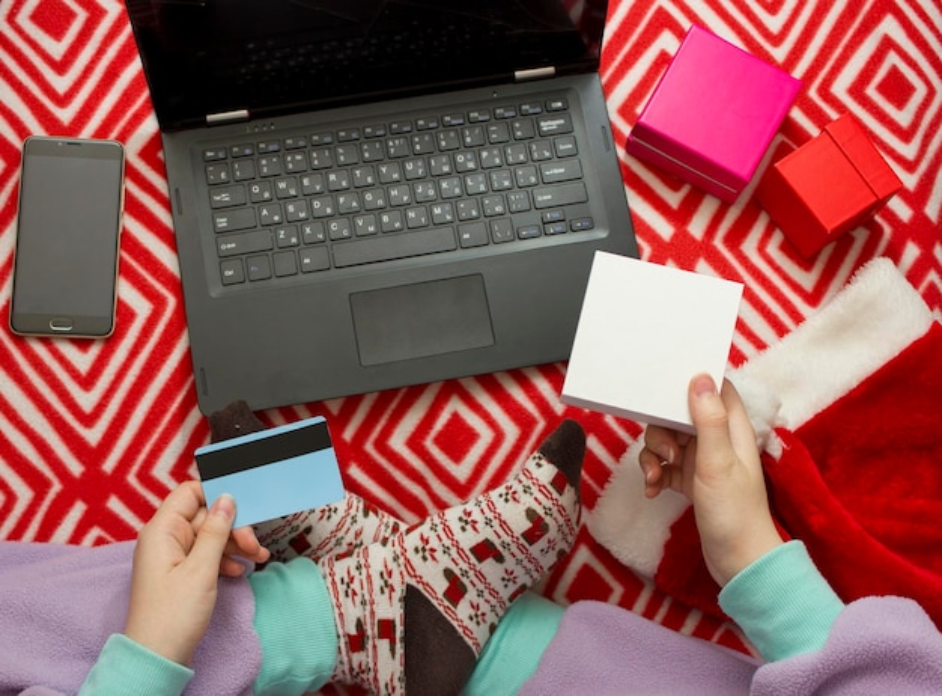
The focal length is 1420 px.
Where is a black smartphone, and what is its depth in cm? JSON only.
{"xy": [68, 237], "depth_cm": 103.5}
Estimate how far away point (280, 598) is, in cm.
100.5
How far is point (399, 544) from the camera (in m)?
1.025
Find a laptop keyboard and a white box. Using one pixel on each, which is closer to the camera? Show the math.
Laptop keyboard: at (396, 192), depth ≈ 101.3 cm
White box: at (649, 339), depth ≈ 91.0 cm
Compare the depths: 91.0 < 101.3
Closer to the camera: white box
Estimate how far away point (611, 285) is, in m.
0.915
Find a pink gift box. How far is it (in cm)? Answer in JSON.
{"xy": [712, 115], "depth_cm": 102.1}
